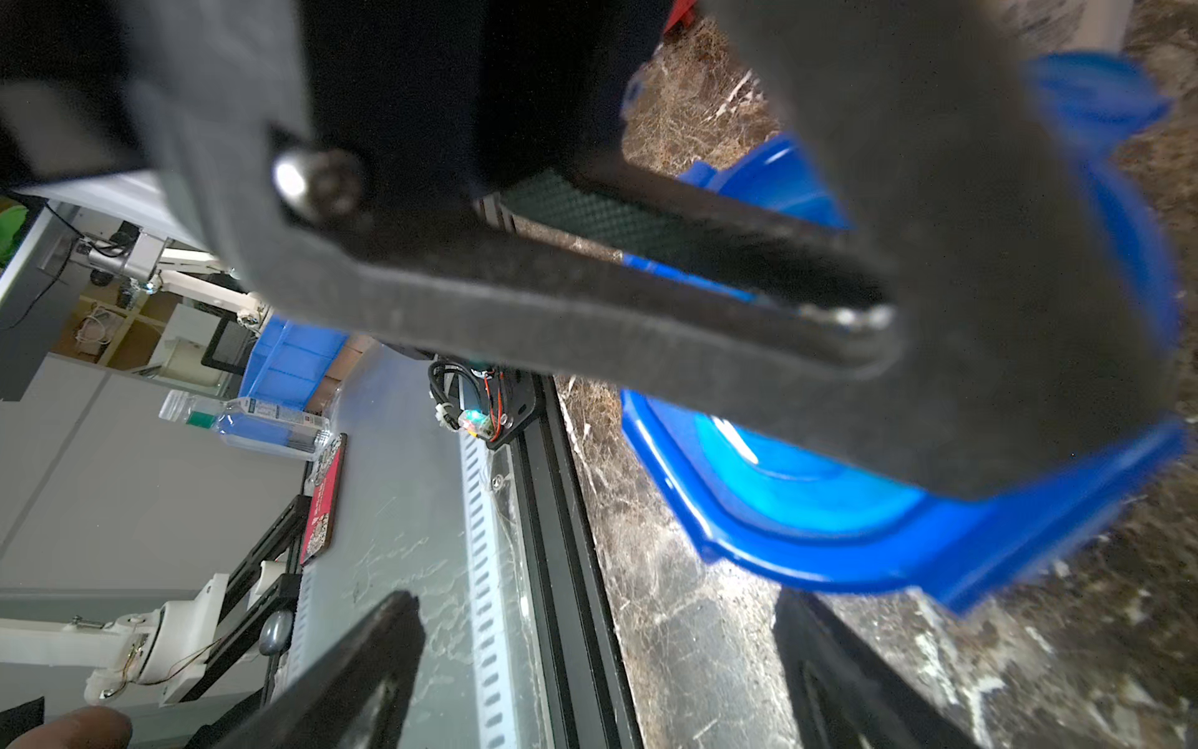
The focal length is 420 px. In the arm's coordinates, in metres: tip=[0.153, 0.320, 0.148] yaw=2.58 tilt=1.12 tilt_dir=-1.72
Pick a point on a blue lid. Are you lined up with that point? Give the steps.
Blue lid: pixel (805, 518)
Where the gripper would land if lowered straight down: (799, 616)
Gap right in the picture ≈ 0.049 m
Gap up in the picture ≈ 0.012 m
Picture right, in the arm's axes = (cos(yaw), sin(yaw)) = (cos(2.58), sin(2.58)) = (-0.846, 0.533)
Picture up, in the arm's axes = (-sin(yaw), cos(yaw)) = (-0.533, -0.846)
Move = gap right × picture right + gap up × picture up = 0.049 × (-0.846, 0.533) + 0.012 × (-0.533, -0.846) = (-0.048, 0.016) m
Goal = tip + move = (0.153, 0.320) + (-0.048, 0.016) = (0.105, 0.336) m
Distance to move = √((-0.048)² + 0.016²) = 0.051 m
Lined up (within 0.02 m)? 0.051 ≥ 0.02, so no
